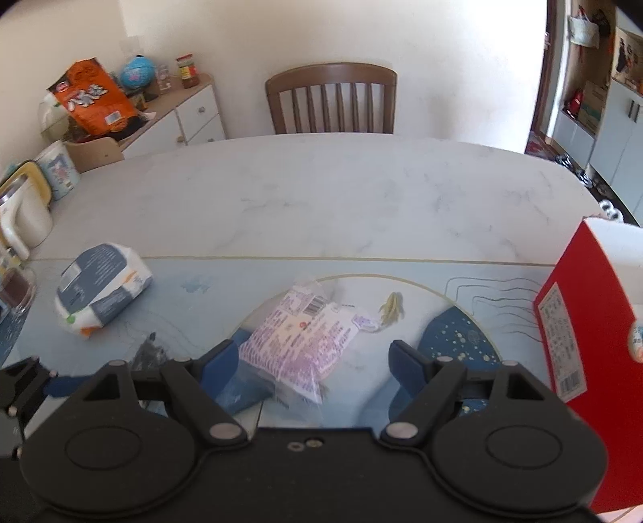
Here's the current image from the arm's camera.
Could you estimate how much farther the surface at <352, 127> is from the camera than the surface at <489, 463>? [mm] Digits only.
985

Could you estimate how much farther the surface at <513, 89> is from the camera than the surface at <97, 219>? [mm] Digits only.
381

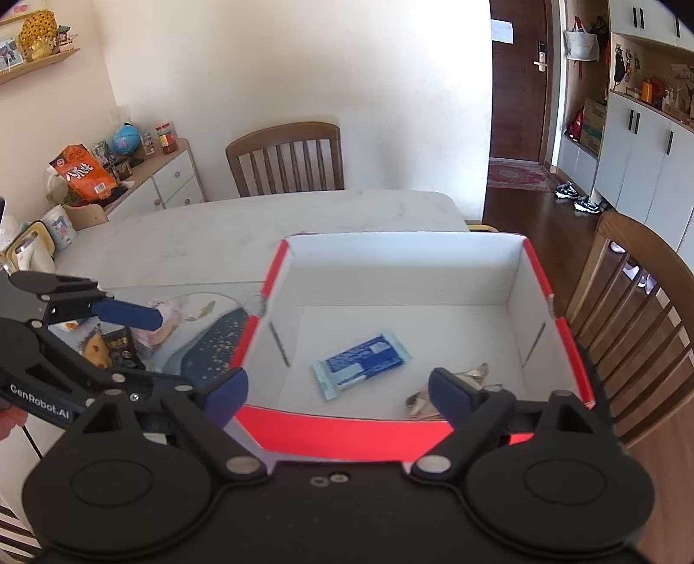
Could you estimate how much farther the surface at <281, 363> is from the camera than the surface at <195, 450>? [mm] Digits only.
279

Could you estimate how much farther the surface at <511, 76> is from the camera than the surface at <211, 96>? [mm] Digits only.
931

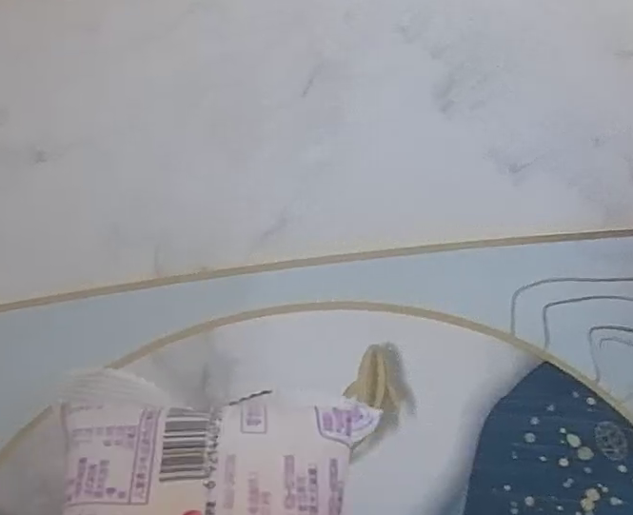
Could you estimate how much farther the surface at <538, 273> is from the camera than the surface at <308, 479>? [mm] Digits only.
126

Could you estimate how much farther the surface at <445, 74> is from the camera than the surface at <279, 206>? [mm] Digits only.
68

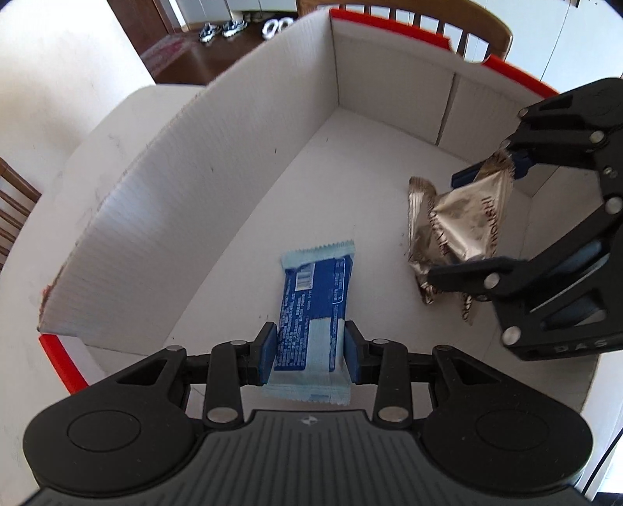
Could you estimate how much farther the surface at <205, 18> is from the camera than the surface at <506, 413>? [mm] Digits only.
1714

